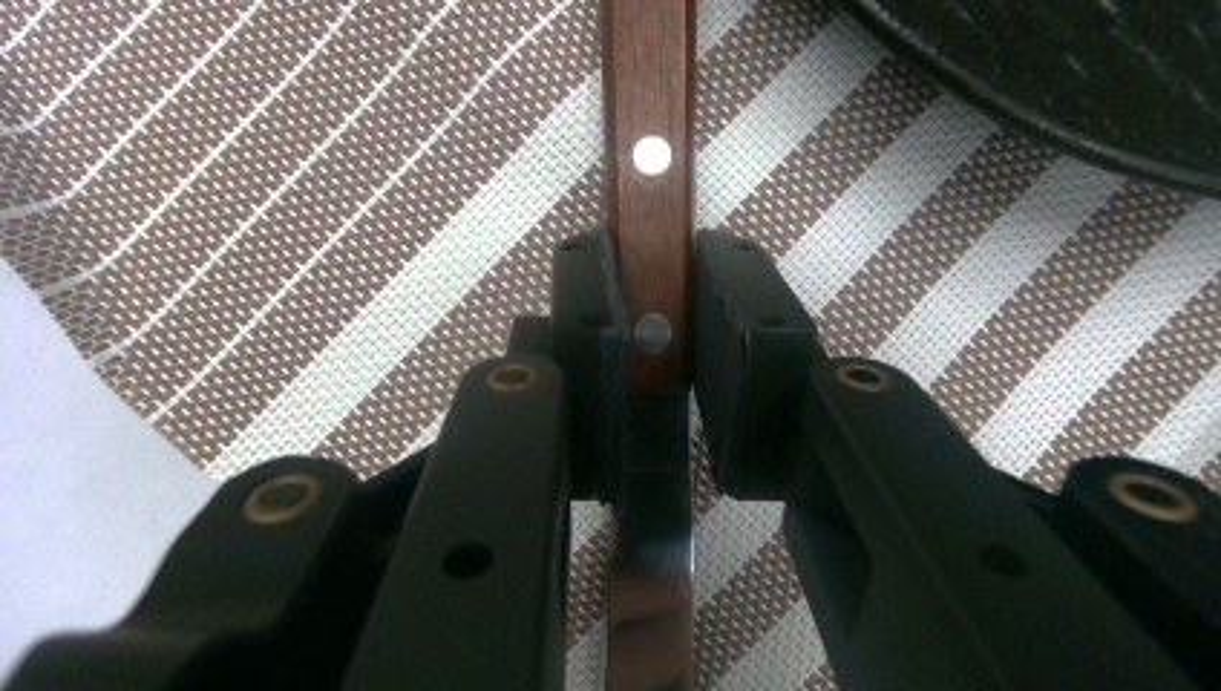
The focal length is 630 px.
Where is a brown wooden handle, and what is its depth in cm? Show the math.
Location: (637, 56)
Opposite edges: (611, 195), (689, 195)
Span in the image = 689 - 611 = 78 px
Real span: about 1.2 cm
Distance = focal length * real span / span in the image = 630 * 1.2 / 78 = 9.7 cm
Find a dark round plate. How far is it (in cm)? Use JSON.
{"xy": [1095, 73], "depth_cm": 8.7}
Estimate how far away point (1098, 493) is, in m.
0.062
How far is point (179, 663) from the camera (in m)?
0.042
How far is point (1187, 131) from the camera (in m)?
0.085
